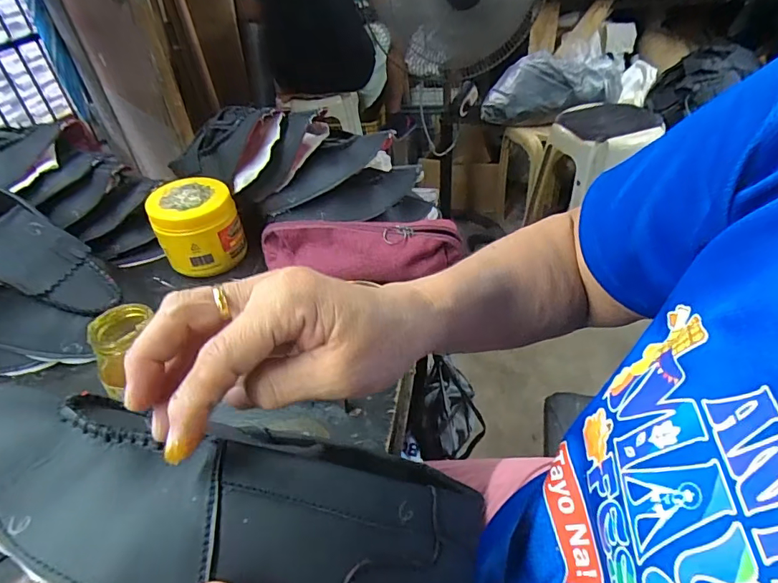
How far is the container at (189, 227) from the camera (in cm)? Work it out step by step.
Endpoints: (181, 178), (215, 276)
Real span ≈ 12.6 cm
Span in the image = √((215 − 181)² + (276 − 178)²) = 104 px
Focal length ≈ 470 px
Depth = focal length × real span / span in the image = 470 × 12.6 / 104 = 56.9 cm
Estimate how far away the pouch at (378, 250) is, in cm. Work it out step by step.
Endpoints: (262, 252), (467, 248)
Real span ≈ 23.2 cm
Span in the image = √((467 − 262)² + (252 − 248)²) = 205 px
Depth = focal length × real span / span in the image = 470 × 23.2 / 205 = 53.2 cm
